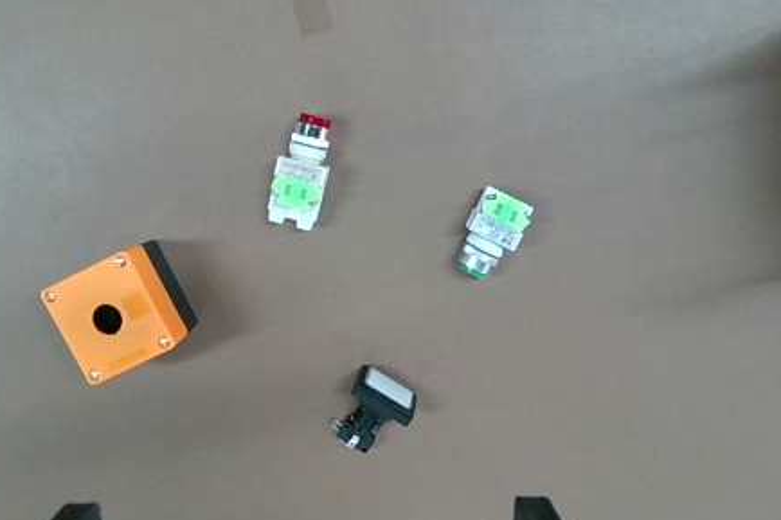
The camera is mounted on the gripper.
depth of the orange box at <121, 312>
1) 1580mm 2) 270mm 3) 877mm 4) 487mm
4

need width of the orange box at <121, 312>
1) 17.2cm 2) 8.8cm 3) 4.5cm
2

